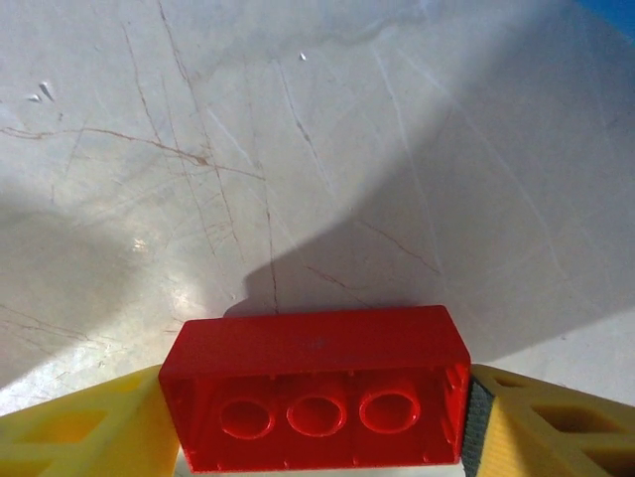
Estimate, in the real 3D scene, the distance from the small red plastic brick at pixel (316, 348) to point (413, 142). Answer: distance from the small red plastic brick at pixel (316, 348) to point (413, 142) is roughly 0.050 meters
Say the depth of the small red plastic brick at pixel (316, 348). Answer: Measured from the camera, the small red plastic brick at pixel (316, 348) is 0.087 meters away.
Q: distance between point (363, 24) and point (171, 238)? Answer: The direct distance between point (363, 24) and point (171, 238) works out to 0.064 meters.
Give an estimate of the distance between point (366, 203) and point (530, 420). Answer: The 3D distance between point (366, 203) and point (530, 420) comes to 0.052 meters.
Nearer to camera: point (366, 203), or point (530, 420)? Answer: Depth-wise, of point (366, 203) and point (530, 420), the nearer is point (530, 420).
How far from the camera would you say point (382, 68) is? Answer: From where the picture was taken, point (382, 68) is about 0.078 meters away.
Point (138, 141) is how far from the camera? Answer: Relative to the camera, point (138, 141) sits at a depth of 0.085 meters.
How far is point (363, 24) from me, looking through this camera? Answer: Relative to the camera, point (363, 24) sits at a depth of 0.075 meters.
